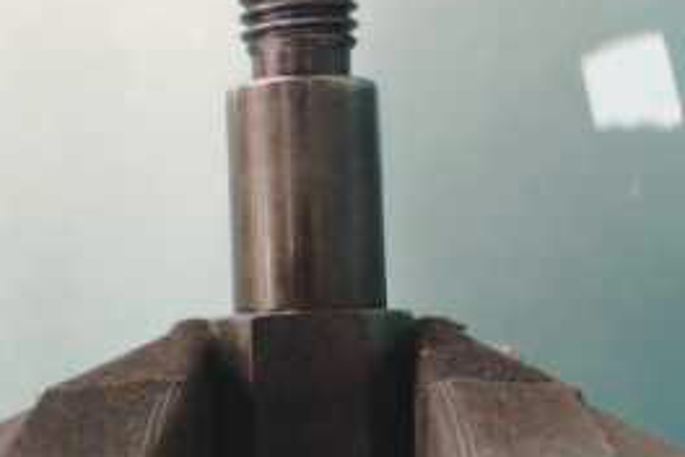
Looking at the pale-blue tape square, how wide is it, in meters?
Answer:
0.012
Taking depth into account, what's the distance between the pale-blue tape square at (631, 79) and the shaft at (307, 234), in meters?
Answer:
0.087
